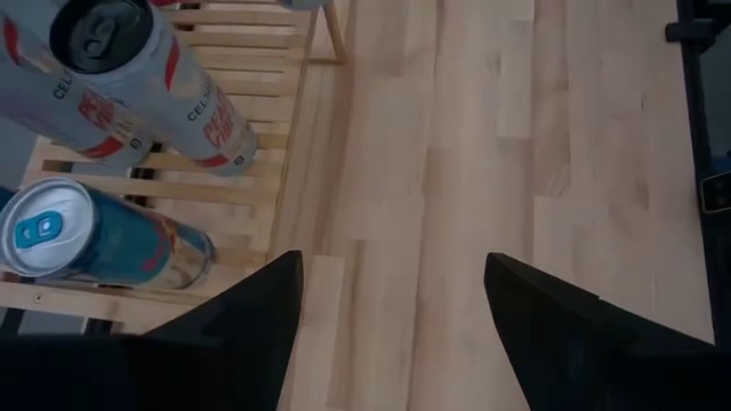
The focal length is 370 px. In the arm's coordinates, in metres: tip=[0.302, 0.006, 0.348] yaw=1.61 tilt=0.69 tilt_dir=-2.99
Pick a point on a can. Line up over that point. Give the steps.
Can: pixel (80, 234)
Going straight down, the gripper lands at: (405, 323)
Error right in the picture ≈ -0.155 m
Error up in the picture ≈ 0.030 m
Picture right, in the arm's axes = (cos(yaw), sin(yaw)) = (cos(1.61), sin(1.61)) = (-0.039, 0.999)
Picture up, in the arm's axes = (-sin(yaw), cos(yaw)) = (-0.999, -0.039)
Move = error right × picture right + error up × picture up = -0.155 × (-0.039, 0.999) + 0.030 × (-0.999, -0.039) = (-0.024, -0.156) m
New position = tip + move = (0.302, 0.006) + (-0.024, -0.156) = (0.278, -0.150) m
Length of the move = √((-0.024)² + (-0.156)²) = 0.158 m
Lined up to begin with (within 0.02 m)? 0.158 ≥ 0.02, so no
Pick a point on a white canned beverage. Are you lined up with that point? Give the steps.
White canned beverage: pixel (49, 102)
Going straight down, the gripper lands at: (405, 323)
Error right in the picture ≈ -0.227 m
Error up in the picture ≈ 0.129 m
Picture right, in the arm's axes = (cos(yaw), sin(yaw)) = (cos(1.61), sin(1.61)) = (-0.039, 0.999)
Picture up, in the arm's axes = (-sin(yaw), cos(yaw)) = (-0.999, -0.039)
Move = error right × picture right + error up × picture up = -0.227 × (-0.039, 0.999) + 0.129 × (-0.999, -0.039) = (-0.120, -0.232) m
New position = tip + move = (0.302, 0.006) + (-0.120, -0.232) = (0.182, -0.226) m
Length of the move = √((-0.120)² + (-0.232)²) = 0.261 m
Lined up (within 0.02 m)? 0.261 ≥ 0.02, so no
